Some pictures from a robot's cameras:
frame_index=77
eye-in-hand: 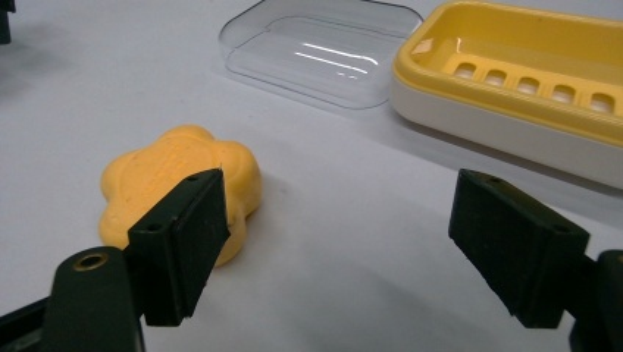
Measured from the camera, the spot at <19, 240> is 14.9 cm away.
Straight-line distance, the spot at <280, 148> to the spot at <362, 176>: 4.7 cm.
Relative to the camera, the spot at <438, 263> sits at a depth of 12.7 cm.
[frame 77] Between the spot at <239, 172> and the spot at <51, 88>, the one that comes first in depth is the spot at <239, 172>.
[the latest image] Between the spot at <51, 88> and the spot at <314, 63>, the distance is 19.5 cm.
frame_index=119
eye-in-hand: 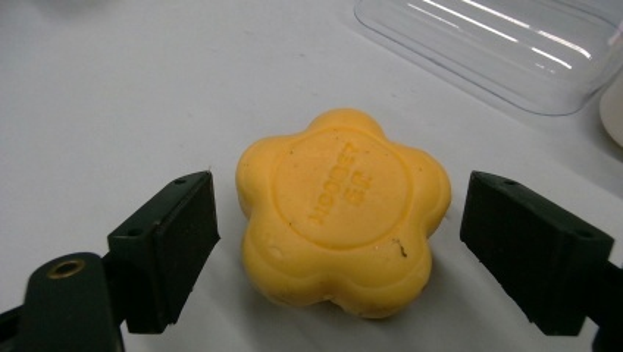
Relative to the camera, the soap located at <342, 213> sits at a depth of 8.3 cm.
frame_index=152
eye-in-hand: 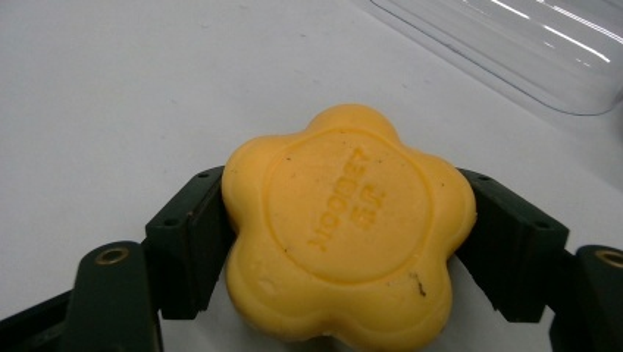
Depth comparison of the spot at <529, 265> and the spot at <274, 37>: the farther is the spot at <274, 37>.
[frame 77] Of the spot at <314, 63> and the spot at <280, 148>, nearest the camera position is the spot at <280, 148>.
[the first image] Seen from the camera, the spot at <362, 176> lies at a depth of 15.8 cm.
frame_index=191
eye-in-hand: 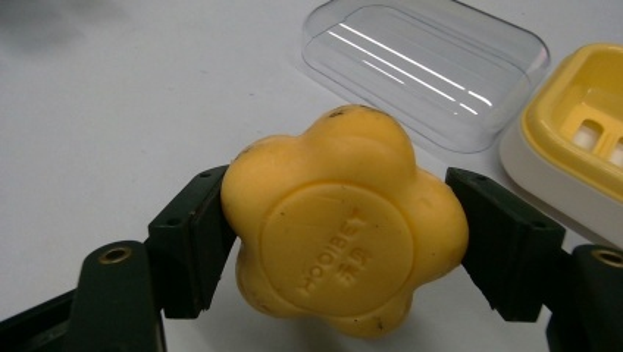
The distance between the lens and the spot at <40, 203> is 14.3 cm.
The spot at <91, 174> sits 15.2 cm from the camera.
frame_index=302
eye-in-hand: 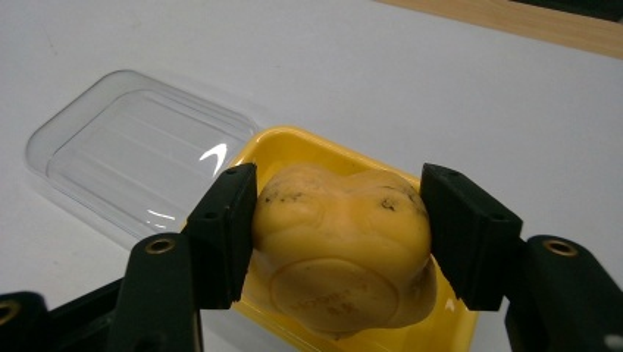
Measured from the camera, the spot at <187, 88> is 24.3 cm away.
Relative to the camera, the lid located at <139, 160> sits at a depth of 21.0 cm.
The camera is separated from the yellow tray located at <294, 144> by 17.6 cm.
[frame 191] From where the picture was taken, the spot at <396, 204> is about 6.9 cm away.
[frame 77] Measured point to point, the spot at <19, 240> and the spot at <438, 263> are 19.0 cm apart.
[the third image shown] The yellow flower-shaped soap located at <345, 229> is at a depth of 6.9 cm.
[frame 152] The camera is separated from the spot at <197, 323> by 9.2 cm.
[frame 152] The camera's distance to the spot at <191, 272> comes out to 6.7 cm.
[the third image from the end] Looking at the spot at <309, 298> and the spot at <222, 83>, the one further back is the spot at <222, 83>.
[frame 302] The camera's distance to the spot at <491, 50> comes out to 25.8 cm.
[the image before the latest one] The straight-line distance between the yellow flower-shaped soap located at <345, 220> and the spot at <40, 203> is 14.9 cm.
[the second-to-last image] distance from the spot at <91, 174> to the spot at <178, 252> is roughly 11.8 cm
